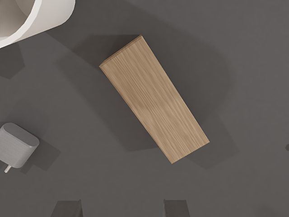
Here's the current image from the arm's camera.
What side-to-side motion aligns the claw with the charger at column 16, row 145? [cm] left by 12.2 cm
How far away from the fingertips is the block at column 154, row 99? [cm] 10.5 cm
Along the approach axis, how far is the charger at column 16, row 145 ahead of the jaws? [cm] 11.1 cm
